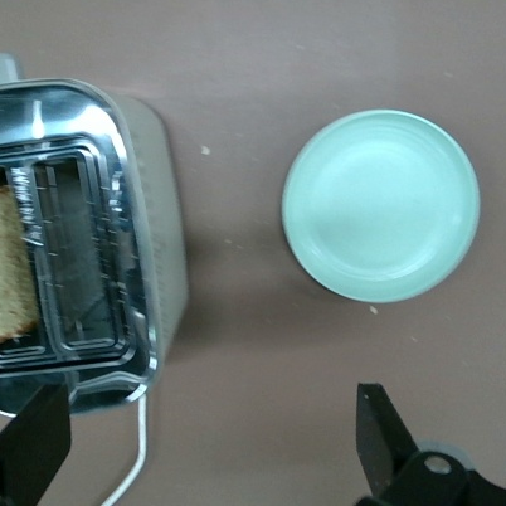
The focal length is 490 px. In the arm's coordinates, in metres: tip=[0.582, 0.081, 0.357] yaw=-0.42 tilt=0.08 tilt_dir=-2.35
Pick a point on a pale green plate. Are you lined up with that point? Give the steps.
Pale green plate: pixel (380, 205)
Going straight down, the gripper lands at: (245, 210)
Gap right in the image: about 0.144 m
Gap up in the image: about 0.003 m
Image right, in the arm's axes = (cos(yaw), sin(yaw)) = (cos(-0.42), sin(-0.42)) = (0.913, -0.408)
Image up, in the arm's axes = (-sin(yaw), cos(yaw)) = (0.408, 0.913)
Move = gap right * image right + gap up * image up = 0.144 * (0.913, -0.408) + 0.003 * (0.408, 0.913) = (0.133, -0.056) m
New position = tip + move = (0.582, 0.081) + (0.133, -0.056) = (0.715, 0.025) m
Distance to move = sqrt(0.133^2 + (-0.056)^2) = 0.144 m
Lined up (within 0.02 m)? 0.144 >= 0.02, so no
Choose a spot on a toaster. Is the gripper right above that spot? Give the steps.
Toaster: pixel (147, 218)
Going straight down, the gripper lands at: (245, 210)
Gap right in the image: about -0.067 m
Gap up in the image: about 0.024 m
Image right, in the arm's axes = (cos(yaw), sin(yaw)) = (cos(-0.42), sin(-0.42)) = (0.913, -0.408)
Image up, in the arm's axes = (-sin(yaw), cos(yaw)) = (0.408, 0.913)
Move = gap right * image right + gap up * image up = -0.067 * (0.913, -0.408) + 0.024 * (0.408, 0.913) = (-0.051, 0.049) m
New position = tip + move = (0.582, 0.081) + (-0.051, 0.049) = (0.531, 0.130) m
Distance to move = sqrt((-0.051)^2 + 0.049^2) = 0.071 m
Lined up (within 0.02 m)? 0.071 >= 0.02, so no
